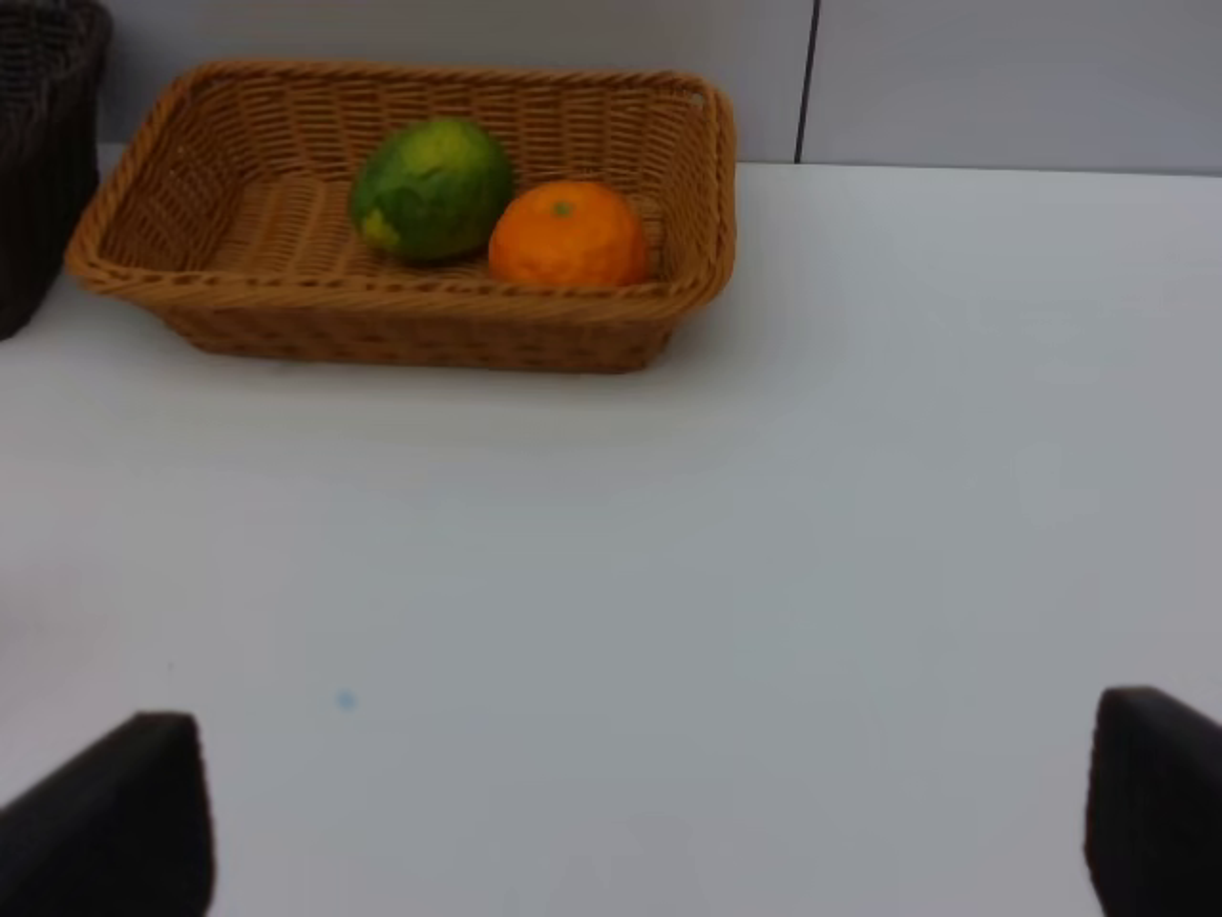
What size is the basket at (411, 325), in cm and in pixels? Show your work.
Real span ~ 30.0 cm
Edges: (88, 206), (735, 225)
Apparent span = sqrt((735 - 88)**2 + (225 - 206)**2) = 647 px
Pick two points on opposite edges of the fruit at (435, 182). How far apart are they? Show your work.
Real span ~ 7.6 cm
Edges: (395, 258), (469, 122)
Apparent span = sqrt((469 - 395)**2 + (258 - 122)**2) = 155 px
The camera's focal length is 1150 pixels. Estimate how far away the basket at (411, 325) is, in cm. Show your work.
Distance = focal length * real span / apparent span = 1150 * 30.0 / 647 = 53.3 cm
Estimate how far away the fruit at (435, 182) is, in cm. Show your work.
Distance = focal length * real span / apparent span = 1150 * 7.6 / 155 = 56.4 cm
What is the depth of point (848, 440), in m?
0.526
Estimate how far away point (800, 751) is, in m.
0.415
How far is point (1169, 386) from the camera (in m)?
0.548
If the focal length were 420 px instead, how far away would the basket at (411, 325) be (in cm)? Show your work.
Distance = focal length * real span / apparent span = 420 * 30.0 / 647 = 19.5 cm
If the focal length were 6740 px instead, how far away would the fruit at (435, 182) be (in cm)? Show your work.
Distance = focal length * real span / apparent span = 6740 * 7.6 / 155 = 330.5 cm
